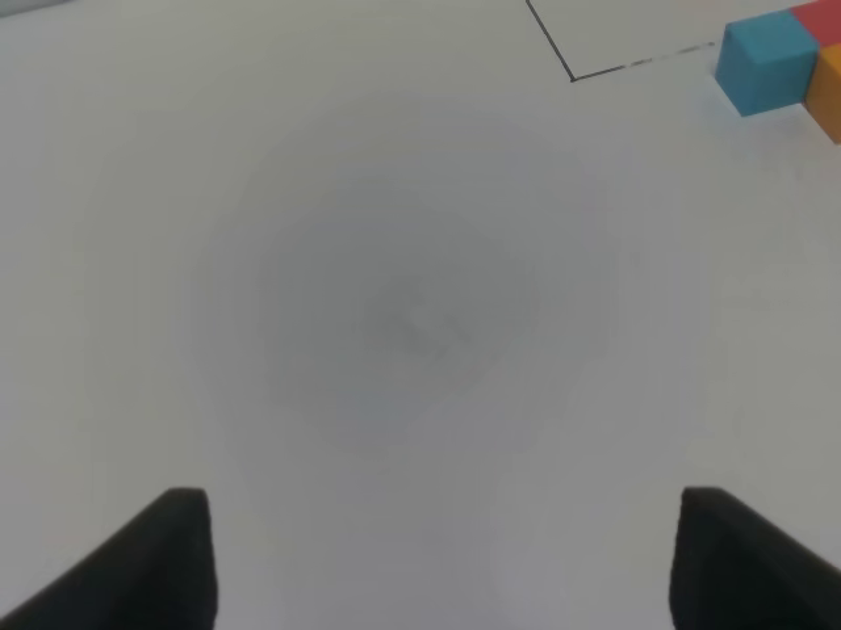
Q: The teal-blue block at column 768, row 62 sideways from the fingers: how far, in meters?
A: 0.176 meters right.
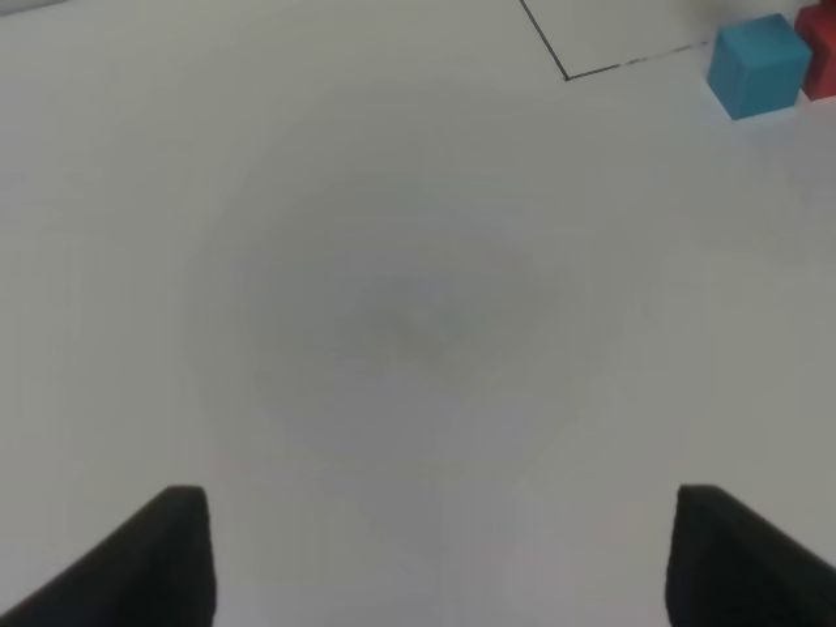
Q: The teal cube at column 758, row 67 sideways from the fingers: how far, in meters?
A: 0.174 meters right.
